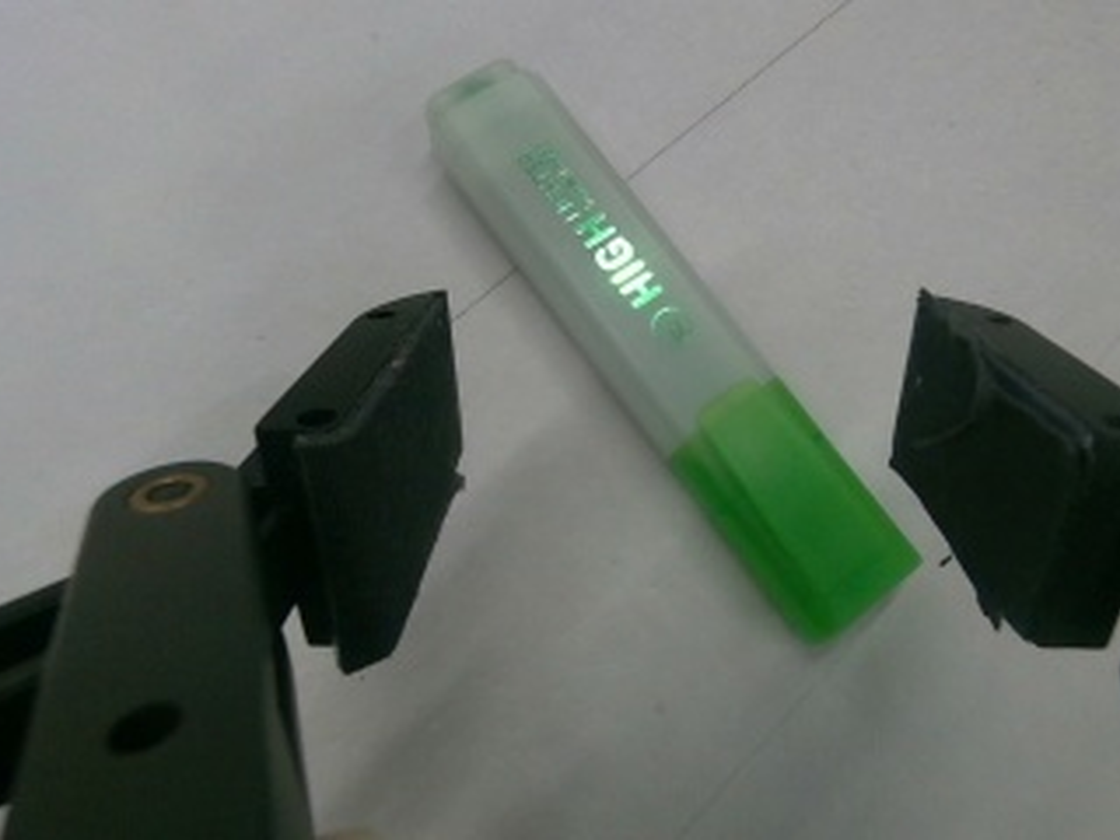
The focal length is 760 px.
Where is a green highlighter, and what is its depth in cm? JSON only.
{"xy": [827, 554], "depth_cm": 12.0}
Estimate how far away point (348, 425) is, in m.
0.077
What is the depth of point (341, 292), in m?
0.141
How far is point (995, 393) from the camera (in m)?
0.089
